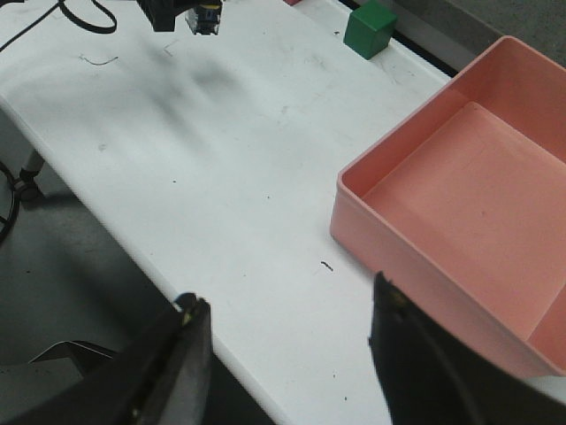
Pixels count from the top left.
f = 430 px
What depth does the camera see the spot at pixel (x=250, y=379) at?
[a] 27 cm
[b] 82 cm
[c] 57 cm
[d] 39 cm
Answer: [d] 39 cm
what depth is the spot at pixel (x=103, y=299) at
[a] 121 cm
[b] 82 cm
Answer: [a] 121 cm
is the spot at pixel (x=278, y=305) further away than 26 cm from cam
[a] No
[b] Yes
Answer: [b] Yes
Tell me the distance between the camera and the spot at pixel (x=411, y=297).
[a] 65 cm
[b] 42 cm
Answer: [b] 42 cm
Give me the range from the camera to the spot at pixel (x=188, y=82).
[a] 57 cm
[b] 92 cm
Answer: [a] 57 cm
